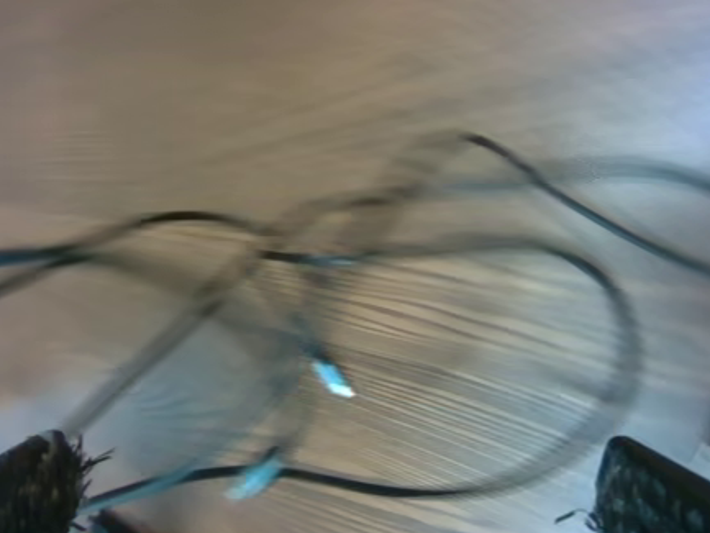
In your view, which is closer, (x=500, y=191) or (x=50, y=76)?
(x=500, y=191)

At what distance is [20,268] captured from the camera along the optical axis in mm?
703

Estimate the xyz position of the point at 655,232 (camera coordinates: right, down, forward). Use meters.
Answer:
(0.145, -0.017, 0.258)

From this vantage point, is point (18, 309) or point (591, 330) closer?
point (591, 330)

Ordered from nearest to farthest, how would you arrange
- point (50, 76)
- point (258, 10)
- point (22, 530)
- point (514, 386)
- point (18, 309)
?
1. point (22, 530)
2. point (514, 386)
3. point (258, 10)
4. point (50, 76)
5. point (18, 309)

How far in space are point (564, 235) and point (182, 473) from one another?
0.44 meters

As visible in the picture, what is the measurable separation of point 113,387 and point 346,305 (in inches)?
14.18

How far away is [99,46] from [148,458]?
1.410 ft

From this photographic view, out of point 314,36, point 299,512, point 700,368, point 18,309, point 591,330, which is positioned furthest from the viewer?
point 18,309

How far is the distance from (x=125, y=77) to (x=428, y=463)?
435 millimetres

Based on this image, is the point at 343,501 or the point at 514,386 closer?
the point at 514,386

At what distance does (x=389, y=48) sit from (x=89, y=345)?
49.3 centimetres

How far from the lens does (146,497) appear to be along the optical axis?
58.5cm

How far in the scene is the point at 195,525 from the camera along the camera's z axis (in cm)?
53.3

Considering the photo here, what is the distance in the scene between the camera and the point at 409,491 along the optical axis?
0.37 meters

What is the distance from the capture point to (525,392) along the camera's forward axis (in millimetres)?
308

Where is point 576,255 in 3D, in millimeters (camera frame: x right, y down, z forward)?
(116, -6, 281)

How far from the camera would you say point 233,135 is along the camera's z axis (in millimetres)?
423

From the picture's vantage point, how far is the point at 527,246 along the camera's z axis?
29.6 centimetres

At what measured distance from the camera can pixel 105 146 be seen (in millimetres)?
536

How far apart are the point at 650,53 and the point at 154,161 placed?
0.40m

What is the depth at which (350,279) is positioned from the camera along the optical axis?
373 millimetres

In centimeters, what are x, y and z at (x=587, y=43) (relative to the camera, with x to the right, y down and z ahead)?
(11.6, -11.1, 26.5)
